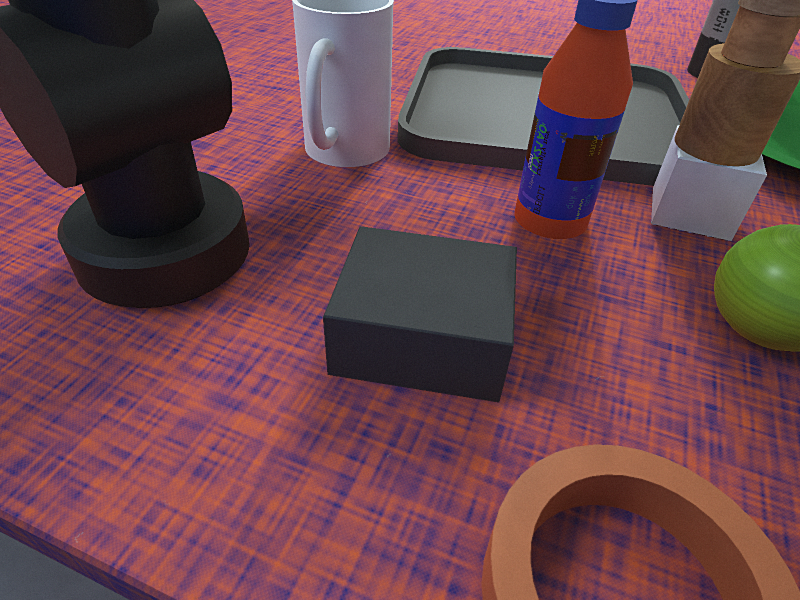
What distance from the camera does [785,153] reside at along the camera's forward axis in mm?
467

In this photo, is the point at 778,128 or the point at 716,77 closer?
the point at 716,77

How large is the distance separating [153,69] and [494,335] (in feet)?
0.629

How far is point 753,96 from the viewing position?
31.7 centimetres

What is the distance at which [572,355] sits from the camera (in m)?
0.293

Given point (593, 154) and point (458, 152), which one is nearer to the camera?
point (593, 154)

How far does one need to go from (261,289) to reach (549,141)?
0.192 m

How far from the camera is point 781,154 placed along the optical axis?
457 millimetres

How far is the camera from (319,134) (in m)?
0.380

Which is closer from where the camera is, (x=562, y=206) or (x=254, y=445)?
(x=254, y=445)

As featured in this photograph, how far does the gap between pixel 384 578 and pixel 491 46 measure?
0.613 m

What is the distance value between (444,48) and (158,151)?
407 millimetres

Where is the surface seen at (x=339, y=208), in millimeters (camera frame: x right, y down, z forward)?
(-42, -64, 388)

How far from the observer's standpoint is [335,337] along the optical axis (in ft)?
0.842

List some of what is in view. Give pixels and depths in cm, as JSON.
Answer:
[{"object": "block", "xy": [704, 194], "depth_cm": 36.1}, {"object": "bottle", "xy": [576, 121], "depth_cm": 31.6}]

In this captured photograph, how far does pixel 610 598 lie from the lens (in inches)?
8.02

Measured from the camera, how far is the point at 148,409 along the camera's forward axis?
0.258 meters

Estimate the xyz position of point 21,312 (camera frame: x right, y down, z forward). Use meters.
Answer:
(-0.206, 0.007, 0.302)
